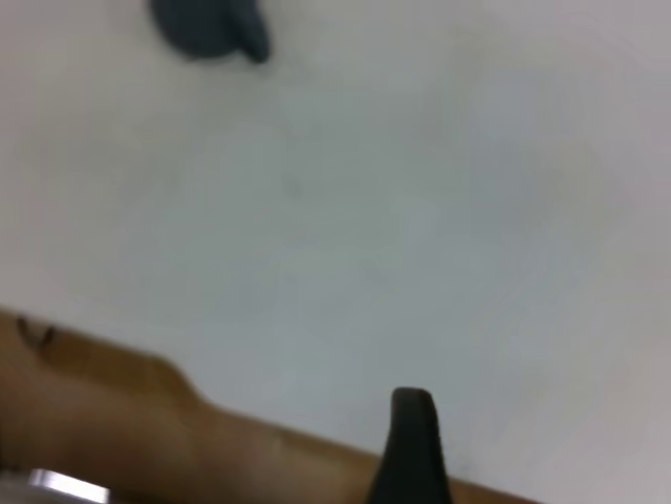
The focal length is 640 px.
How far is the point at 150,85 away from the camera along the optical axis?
1.878 ft

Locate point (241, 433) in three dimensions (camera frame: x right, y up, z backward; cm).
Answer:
(-6.7, -13.4, -48.9)

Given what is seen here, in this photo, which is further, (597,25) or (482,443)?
(597,25)

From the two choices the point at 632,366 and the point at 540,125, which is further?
the point at 540,125

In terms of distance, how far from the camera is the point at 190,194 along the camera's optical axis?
545mm

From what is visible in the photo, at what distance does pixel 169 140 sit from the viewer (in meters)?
0.56

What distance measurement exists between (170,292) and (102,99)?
18.9cm

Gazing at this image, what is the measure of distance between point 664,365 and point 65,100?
54.9cm

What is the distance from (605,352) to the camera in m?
0.51

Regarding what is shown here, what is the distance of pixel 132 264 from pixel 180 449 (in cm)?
15.4

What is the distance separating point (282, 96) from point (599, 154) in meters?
0.28

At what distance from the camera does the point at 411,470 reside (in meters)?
0.09

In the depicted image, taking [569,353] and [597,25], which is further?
[597,25]

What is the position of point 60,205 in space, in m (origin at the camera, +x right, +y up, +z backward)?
(-0.227, 0.044, -0.541)

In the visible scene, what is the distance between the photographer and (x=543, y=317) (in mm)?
519

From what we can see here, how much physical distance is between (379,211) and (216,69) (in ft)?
0.65

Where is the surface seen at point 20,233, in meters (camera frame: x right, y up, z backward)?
(-0.256, 0.020, -0.534)

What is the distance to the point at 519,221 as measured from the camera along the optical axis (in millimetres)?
543

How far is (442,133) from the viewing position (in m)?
0.56

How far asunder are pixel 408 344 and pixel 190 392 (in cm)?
17.5

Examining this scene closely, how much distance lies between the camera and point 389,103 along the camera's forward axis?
571 mm
